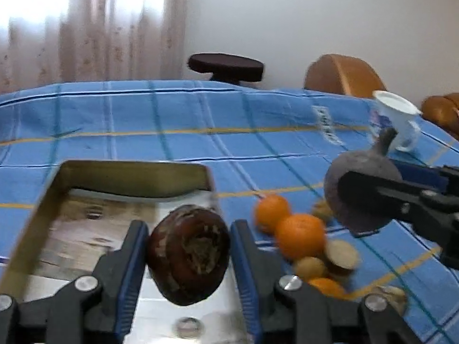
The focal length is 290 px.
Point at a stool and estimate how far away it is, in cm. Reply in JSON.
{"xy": [226, 66], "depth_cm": 206.1}
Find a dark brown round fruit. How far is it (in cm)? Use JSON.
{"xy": [189, 260], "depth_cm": 10.6}
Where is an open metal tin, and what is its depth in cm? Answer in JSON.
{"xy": [34, 225], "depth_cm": 20.1}
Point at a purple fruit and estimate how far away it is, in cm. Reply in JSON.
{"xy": [365, 161], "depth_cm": 13.3}
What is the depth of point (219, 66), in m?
2.068
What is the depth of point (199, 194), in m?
0.292
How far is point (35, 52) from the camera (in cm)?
108.4
